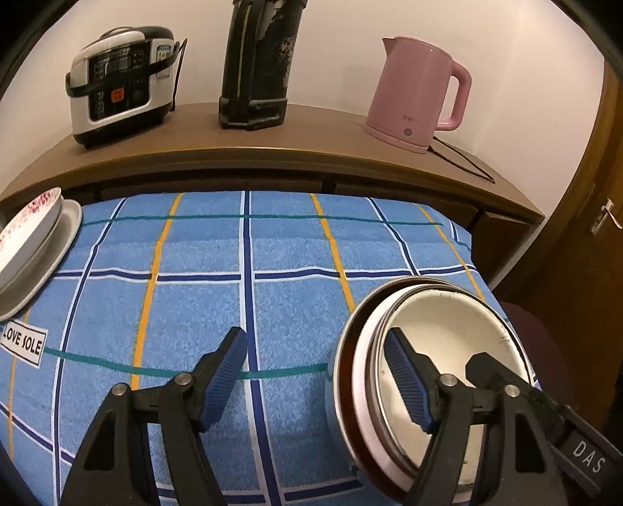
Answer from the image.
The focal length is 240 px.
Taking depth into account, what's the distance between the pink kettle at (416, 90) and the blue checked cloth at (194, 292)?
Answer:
0.461 metres
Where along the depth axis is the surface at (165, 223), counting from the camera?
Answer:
0.203 metres
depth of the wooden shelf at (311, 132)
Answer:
0.341 metres
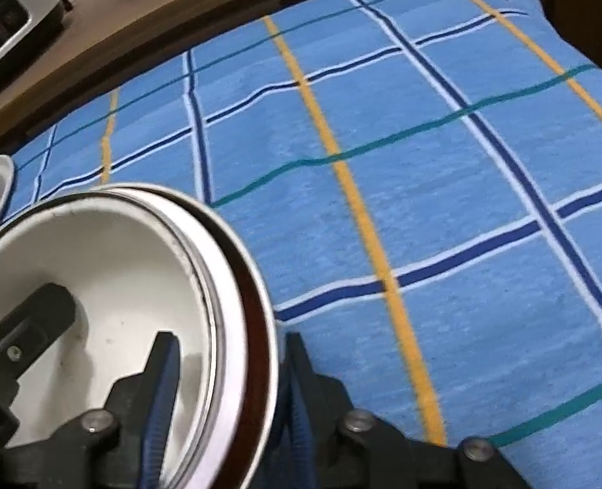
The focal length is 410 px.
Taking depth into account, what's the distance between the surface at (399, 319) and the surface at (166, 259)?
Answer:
0.094 metres
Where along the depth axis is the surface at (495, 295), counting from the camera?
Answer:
0.150 metres
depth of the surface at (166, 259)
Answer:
0.119 metres
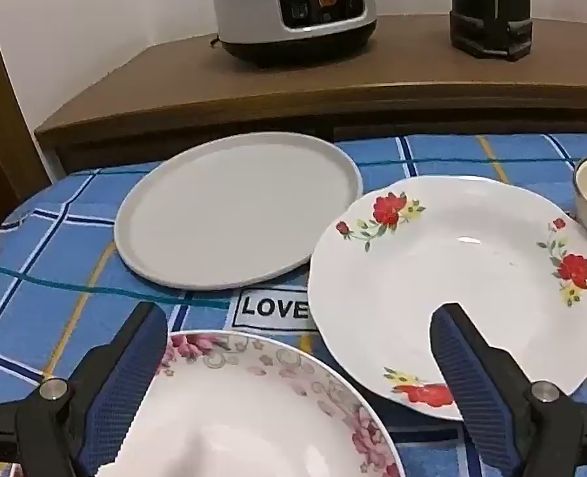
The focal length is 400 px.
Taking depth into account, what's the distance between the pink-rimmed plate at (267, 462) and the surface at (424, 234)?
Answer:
0.170 metres
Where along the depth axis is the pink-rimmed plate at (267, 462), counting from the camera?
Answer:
0.162 metres
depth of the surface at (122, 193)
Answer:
0.355 metres
